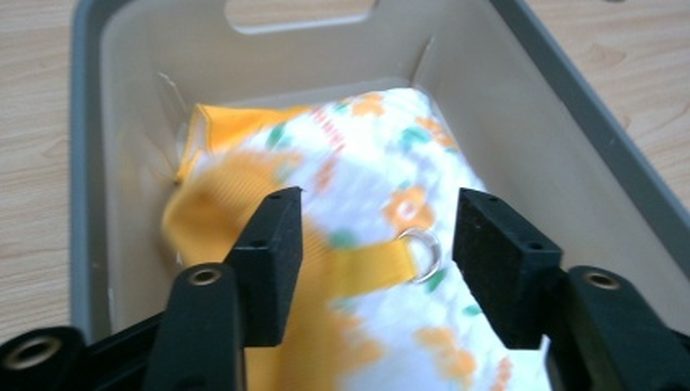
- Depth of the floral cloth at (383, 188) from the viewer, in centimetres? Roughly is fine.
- Around 17 centimeters.
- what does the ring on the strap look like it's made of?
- shiny metal
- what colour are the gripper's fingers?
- black
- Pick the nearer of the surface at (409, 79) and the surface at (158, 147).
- The surface at (158, 147).
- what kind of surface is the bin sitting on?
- a light wood-look surface
